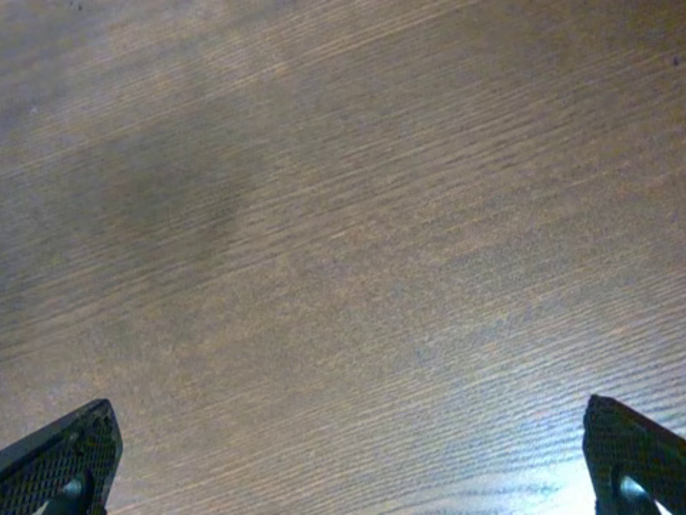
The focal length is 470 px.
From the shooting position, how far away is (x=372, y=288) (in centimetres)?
26.0

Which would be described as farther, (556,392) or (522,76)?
(522,76)

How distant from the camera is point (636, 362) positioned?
0.249m

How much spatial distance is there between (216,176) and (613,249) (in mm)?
231

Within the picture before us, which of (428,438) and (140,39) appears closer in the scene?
(428,438)

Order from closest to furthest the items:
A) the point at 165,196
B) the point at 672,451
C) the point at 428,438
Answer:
the point at 672,451
the point at 428,438
the point at 165,196

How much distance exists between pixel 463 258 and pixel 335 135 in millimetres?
104

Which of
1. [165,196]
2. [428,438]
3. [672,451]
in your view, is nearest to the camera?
[672,451]

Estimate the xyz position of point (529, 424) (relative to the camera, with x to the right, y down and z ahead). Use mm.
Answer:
(99, 88, 246)

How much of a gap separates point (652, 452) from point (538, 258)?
20.0cm

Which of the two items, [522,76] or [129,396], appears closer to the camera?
[129,396]

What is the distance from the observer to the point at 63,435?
79 millimetres

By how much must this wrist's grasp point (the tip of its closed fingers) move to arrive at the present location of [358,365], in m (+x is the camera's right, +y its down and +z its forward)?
(0.009, 0.024, 0.159)

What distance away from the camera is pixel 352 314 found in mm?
258

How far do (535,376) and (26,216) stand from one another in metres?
0.307

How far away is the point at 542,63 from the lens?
0.909ft

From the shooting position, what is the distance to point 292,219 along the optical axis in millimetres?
268

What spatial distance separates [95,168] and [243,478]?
0.200 m

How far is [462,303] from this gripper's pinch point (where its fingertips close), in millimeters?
175

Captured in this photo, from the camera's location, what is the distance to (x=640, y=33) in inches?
10.95

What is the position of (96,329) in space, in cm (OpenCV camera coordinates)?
(-14.0, 4.1, 26.2)

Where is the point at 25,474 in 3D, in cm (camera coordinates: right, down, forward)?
(-4.9, 3.3, 7.1)

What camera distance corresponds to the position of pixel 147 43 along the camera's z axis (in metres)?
0.289

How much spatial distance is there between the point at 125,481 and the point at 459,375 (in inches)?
7.47

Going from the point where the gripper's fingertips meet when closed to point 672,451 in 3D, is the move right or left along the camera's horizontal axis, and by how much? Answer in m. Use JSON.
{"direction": "right", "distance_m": 0.050}

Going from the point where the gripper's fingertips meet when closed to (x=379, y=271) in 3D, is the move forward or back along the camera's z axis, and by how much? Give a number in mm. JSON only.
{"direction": "forward", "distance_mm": 166}

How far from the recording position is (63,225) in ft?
0.894
